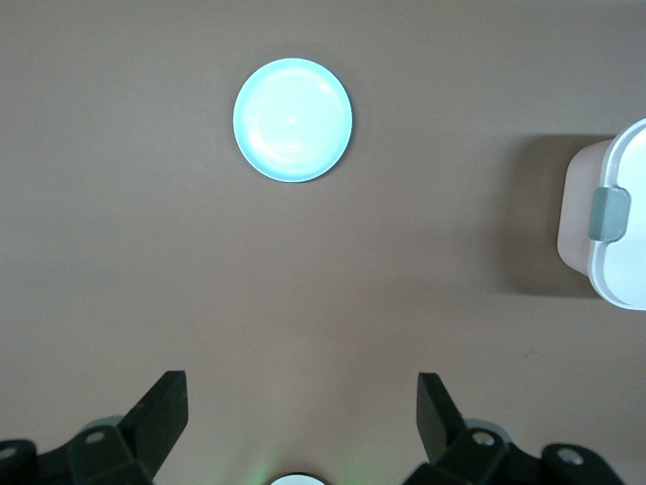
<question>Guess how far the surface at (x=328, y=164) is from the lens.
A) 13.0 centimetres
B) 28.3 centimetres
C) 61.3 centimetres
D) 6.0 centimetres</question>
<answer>C) 61.3 centimetres</answer>
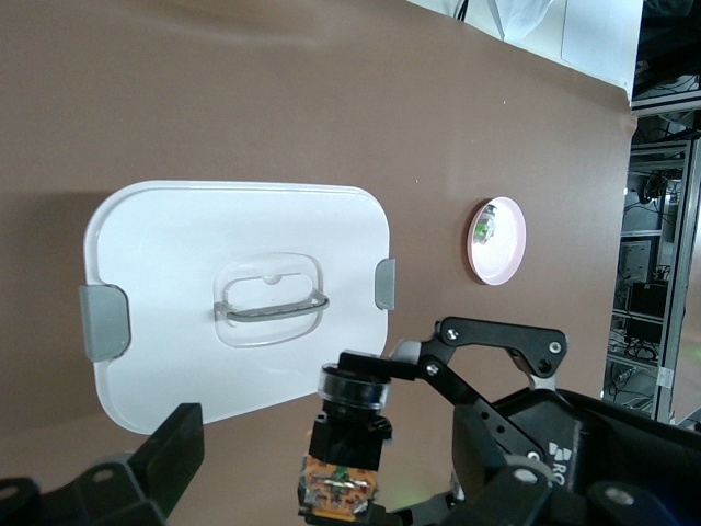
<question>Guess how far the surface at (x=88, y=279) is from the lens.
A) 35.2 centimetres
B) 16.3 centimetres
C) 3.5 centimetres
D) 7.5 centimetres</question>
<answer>A) 35.2 centimetres</answer>
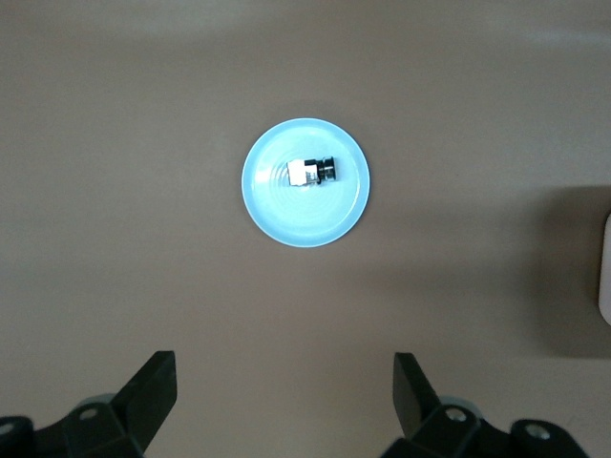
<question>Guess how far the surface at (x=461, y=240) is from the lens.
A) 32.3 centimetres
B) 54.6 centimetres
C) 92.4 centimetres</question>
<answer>B) 54.6 centimetres</answer>
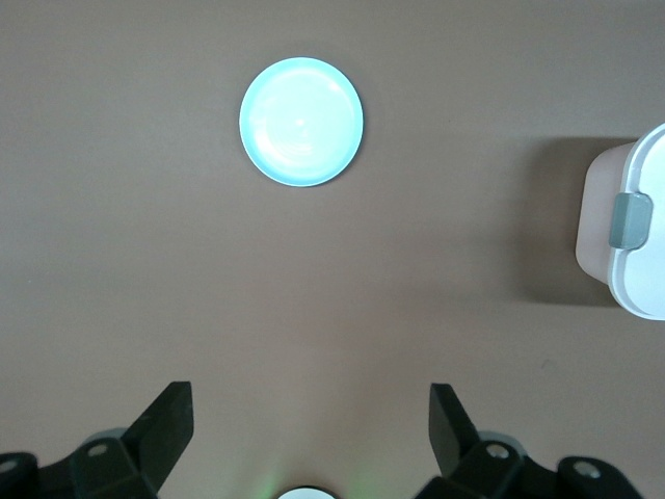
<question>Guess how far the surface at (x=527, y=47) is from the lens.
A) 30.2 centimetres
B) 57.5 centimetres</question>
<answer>B) 57.5 centimetres</answer>
